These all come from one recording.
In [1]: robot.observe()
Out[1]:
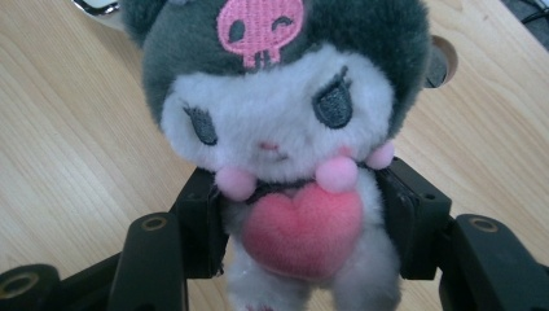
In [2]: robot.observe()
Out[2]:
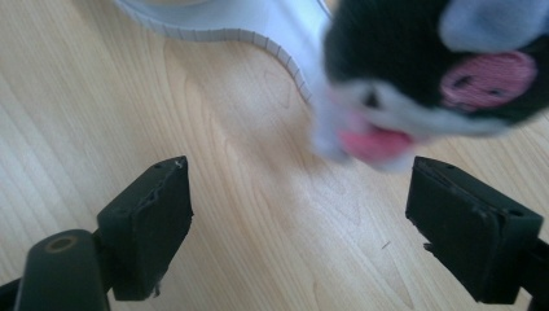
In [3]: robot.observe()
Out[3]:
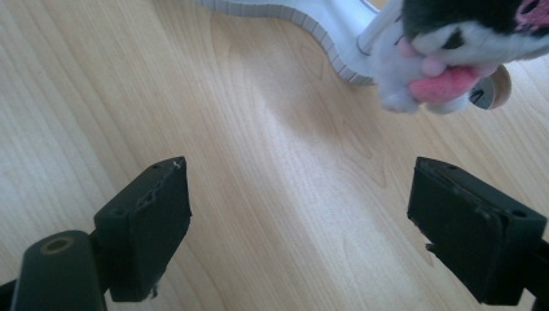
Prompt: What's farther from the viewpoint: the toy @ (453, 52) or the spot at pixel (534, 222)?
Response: the toy @ (453, 52)

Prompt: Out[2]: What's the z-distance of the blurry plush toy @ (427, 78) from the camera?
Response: 8.2 centimeters

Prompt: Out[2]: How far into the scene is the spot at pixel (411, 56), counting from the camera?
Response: 8.0 centimeters

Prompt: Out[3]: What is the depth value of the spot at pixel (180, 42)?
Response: 21.3 centimeters

